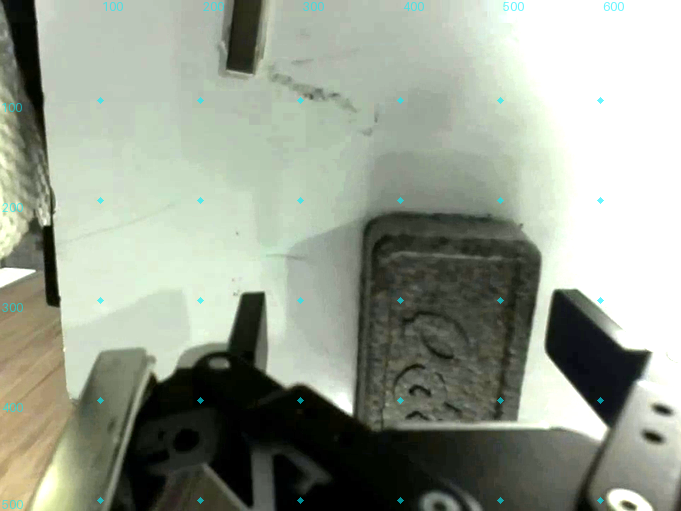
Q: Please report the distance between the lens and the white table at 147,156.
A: In camera coordinates, the white table at 147,156 has a depth of 17.9 centimetres.
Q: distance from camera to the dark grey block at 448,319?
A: Measured from the camera, the dark grey block at 448,319 is 17.1 centimetres away.
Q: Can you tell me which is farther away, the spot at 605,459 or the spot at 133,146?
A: As for the spot at 605,459 and the spot at 133,146, the farther away is the spot at 133,146.
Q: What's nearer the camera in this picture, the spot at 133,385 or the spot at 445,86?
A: Measured from the camera, the closer of the spot at 133,385 and the spot at 445,86 is the spot at 133,385.
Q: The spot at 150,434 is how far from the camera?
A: The spot at 150,434 sits 10.7 centimetres from the camera.
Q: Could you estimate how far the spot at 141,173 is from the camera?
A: The depth at the spot at 141,173 is 18.1 centimetres.
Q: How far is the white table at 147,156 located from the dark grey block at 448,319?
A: The distance separating the white table at 147,156 and the dark grey block at 448,319 is roughly 11.7 centimetres.
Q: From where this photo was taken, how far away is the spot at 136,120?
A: The camera's distance to the spot at 136,120 comes out to 17.6 centimetres.
